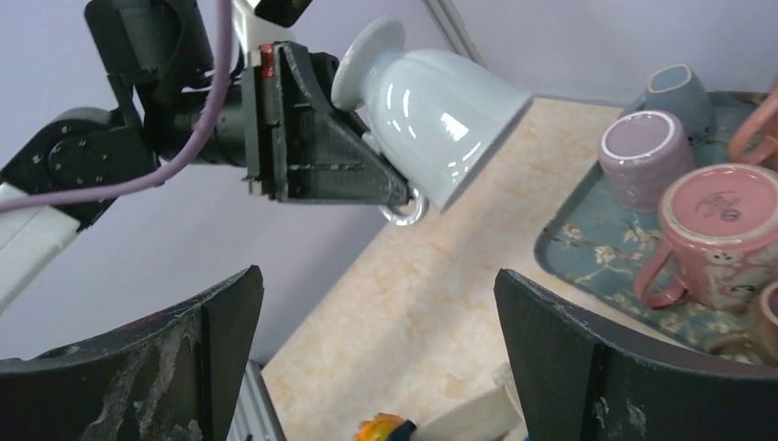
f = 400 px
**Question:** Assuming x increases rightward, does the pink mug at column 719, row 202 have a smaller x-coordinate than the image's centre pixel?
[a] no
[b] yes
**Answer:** a

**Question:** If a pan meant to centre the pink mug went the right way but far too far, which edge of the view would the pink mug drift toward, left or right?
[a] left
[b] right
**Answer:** a

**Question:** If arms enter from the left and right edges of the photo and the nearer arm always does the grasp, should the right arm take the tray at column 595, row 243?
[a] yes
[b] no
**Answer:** a

